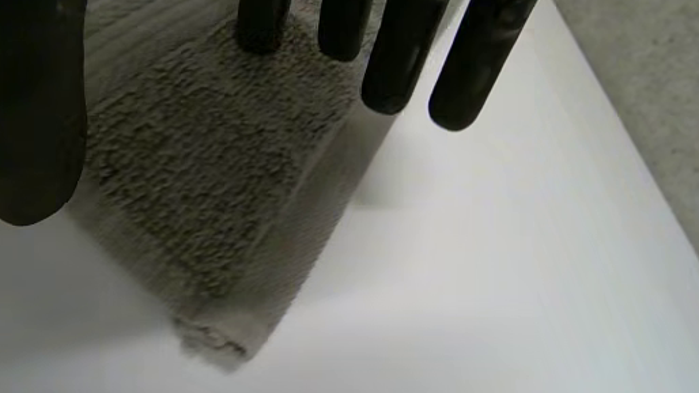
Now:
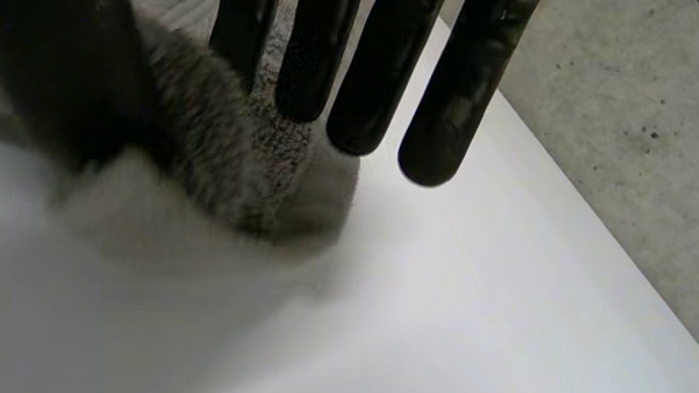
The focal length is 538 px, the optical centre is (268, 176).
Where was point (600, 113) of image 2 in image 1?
[691, 96]
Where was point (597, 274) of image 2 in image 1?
[647, 251]
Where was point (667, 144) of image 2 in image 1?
out of view
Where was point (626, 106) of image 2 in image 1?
out of view
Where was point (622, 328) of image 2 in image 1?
[659, 303]
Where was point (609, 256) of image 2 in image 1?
[667, 239]
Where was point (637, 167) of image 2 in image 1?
out of view
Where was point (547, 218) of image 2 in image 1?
[605, 189]
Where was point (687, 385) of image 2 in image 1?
out of view
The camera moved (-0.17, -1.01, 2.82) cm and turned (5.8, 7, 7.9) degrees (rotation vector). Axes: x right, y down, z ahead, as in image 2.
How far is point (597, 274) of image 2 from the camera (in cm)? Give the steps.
Match in image 1: (647, 251)
Lens distortion: small
Corrected for the turn = (647, 251) rotated by (-5.8, -7, -7.9) degrees = (570, 254)
Parallax in x = 570 - 597 = -27 px
Pixels from centre = 570 - 268 = 302 px
Depth = (focal length · move right - pixels from centre · move ahead) / parallax = (538 · (-0.17) - 302 · 2.82) / (-27) = (-91.46 - 851.64) / (-27) = -943.1 / (-27) = 34.9 cm
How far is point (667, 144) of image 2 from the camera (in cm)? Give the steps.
Match in image 1: out of view, so can't triangulate
Depth ≈ 45.9 cm
